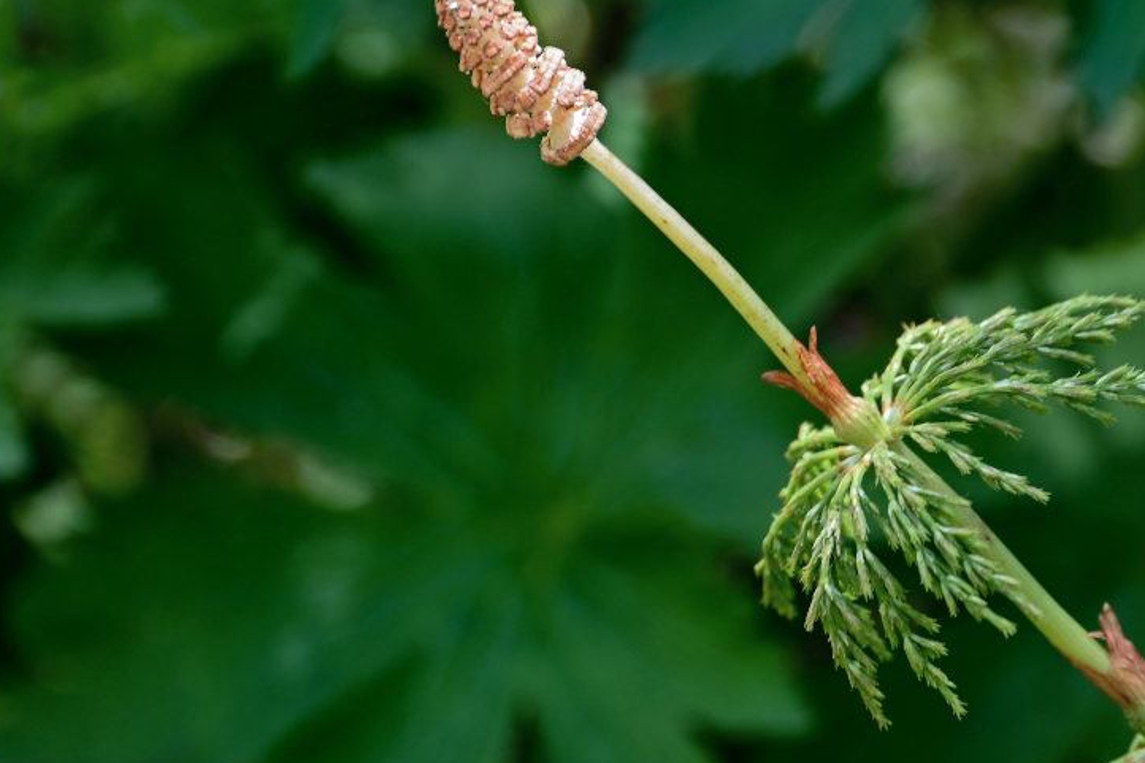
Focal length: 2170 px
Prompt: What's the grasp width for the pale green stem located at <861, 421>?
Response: 0.003 meters

